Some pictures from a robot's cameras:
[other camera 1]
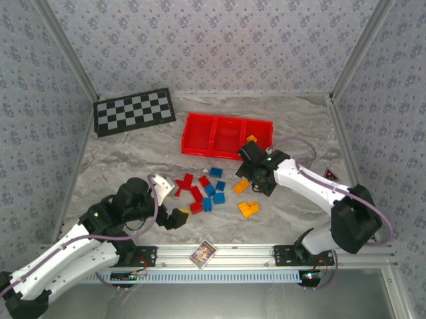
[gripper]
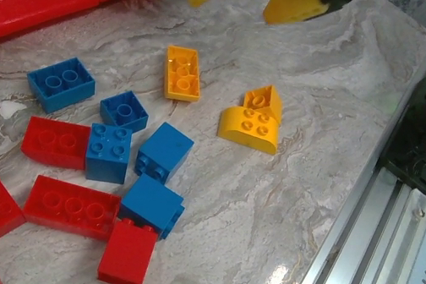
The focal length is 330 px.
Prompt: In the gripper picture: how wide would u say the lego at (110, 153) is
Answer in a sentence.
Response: To grasp the lego at (110, 153), the gripper must open about 1.2 in.

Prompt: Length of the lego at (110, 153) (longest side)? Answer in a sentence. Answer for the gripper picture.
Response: The span of the lego at (110, 153) along its longest direction is 1.8 in.

